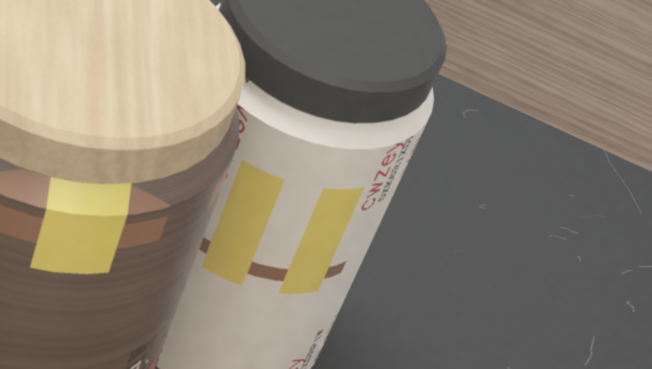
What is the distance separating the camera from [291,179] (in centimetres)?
44.7

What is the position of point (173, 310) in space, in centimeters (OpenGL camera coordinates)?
(-4.2, -3.4, -44.7)

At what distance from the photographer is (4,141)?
0.377 meters

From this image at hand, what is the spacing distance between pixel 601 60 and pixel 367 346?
136.7 centimetres

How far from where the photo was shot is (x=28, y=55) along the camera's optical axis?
1.278 ft

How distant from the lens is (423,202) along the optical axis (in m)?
0.616

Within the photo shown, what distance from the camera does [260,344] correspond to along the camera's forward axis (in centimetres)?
49.2

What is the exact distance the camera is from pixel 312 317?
49.2cm

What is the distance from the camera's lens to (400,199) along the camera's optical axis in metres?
0.614

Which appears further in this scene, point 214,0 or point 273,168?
point 214,0

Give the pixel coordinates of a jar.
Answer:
[304,174]

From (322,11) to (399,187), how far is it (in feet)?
0.588

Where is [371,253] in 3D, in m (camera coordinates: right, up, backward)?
(0.016, -0.025, -0.586)

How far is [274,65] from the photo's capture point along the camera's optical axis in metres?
0.431

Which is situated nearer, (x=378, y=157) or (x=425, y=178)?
(x=378, y=157)

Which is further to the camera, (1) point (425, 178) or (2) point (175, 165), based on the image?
(1) point (425, 178)

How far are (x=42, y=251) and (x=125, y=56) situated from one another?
52mm
